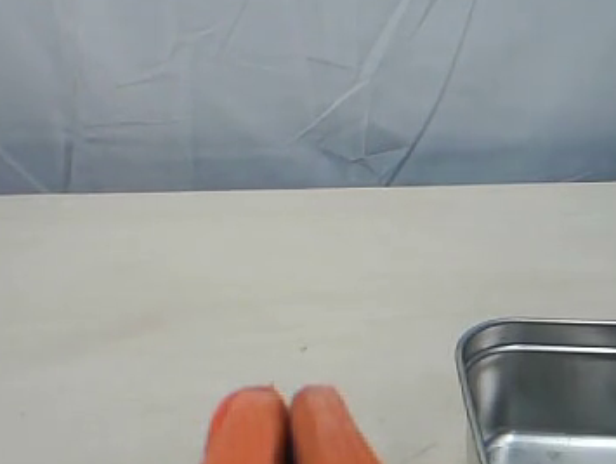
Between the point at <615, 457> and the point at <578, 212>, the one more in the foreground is the point at <615, 457>.
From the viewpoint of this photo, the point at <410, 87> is 0.762 metres away.
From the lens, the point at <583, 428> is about 0.446 metres away.
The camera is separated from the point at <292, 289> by 0.567 metres.
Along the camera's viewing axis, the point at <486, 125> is 0.788 metres out.
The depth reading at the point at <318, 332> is 0.522 metres.
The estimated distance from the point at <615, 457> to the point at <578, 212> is 0.295 metres.
